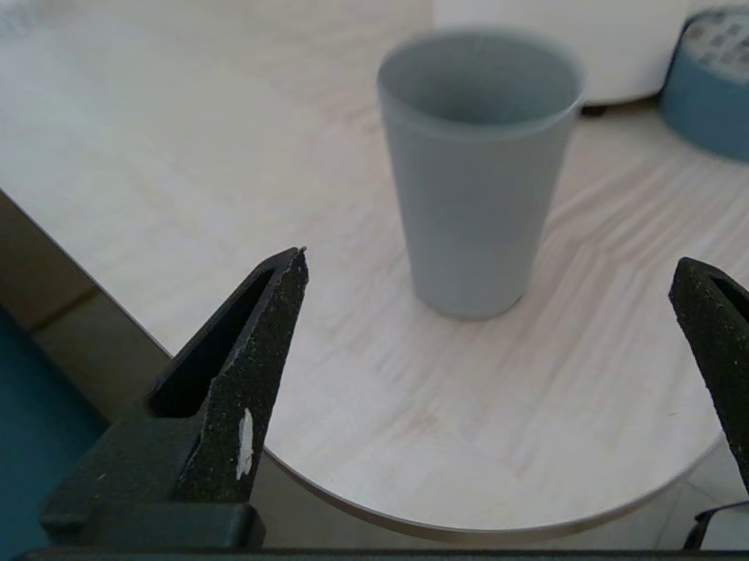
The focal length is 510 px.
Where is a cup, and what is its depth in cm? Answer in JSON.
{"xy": [478, 166], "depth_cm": 19.3}
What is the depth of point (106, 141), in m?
0.399
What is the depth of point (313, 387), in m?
0.252
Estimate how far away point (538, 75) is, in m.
0.221
